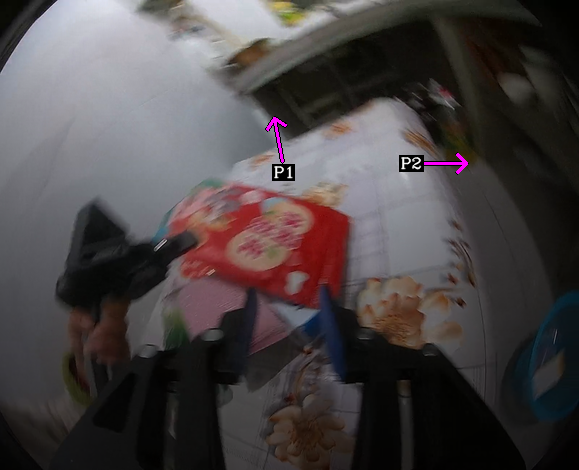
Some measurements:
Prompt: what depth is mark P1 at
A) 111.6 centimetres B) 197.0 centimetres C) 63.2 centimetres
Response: A

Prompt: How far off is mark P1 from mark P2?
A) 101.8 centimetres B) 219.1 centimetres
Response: A

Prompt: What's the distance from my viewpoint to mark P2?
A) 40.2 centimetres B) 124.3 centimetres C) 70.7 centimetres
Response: C

